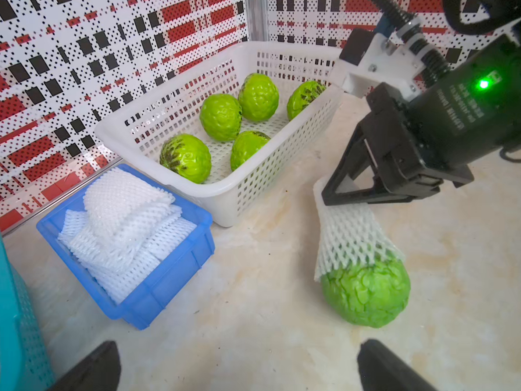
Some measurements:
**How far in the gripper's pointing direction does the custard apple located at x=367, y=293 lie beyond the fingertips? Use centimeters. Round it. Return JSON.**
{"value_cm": 9}

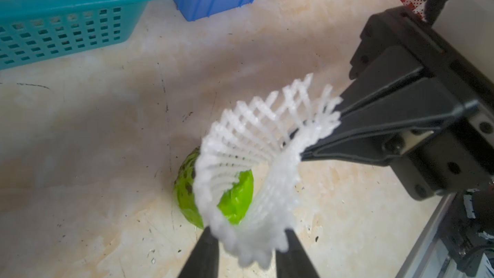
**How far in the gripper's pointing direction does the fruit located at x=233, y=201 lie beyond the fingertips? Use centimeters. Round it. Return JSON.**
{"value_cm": 7}

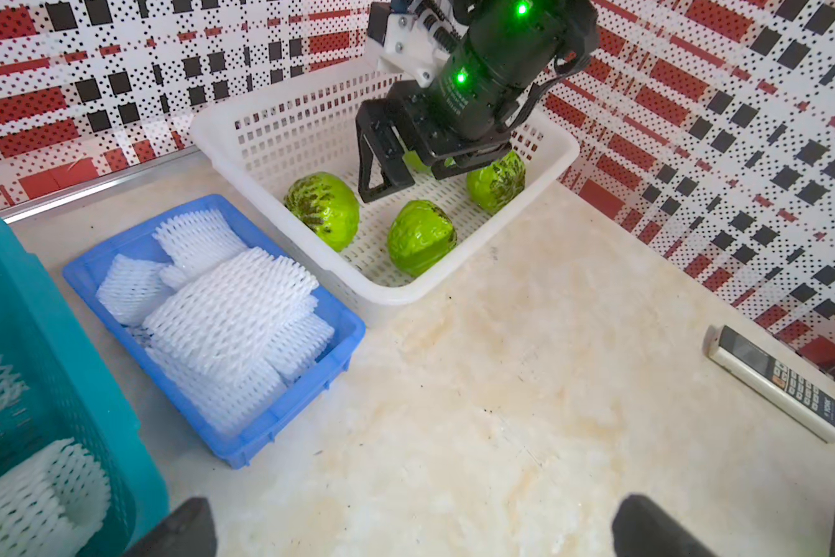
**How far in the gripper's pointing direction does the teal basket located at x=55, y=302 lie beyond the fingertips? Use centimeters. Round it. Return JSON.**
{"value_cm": 15}

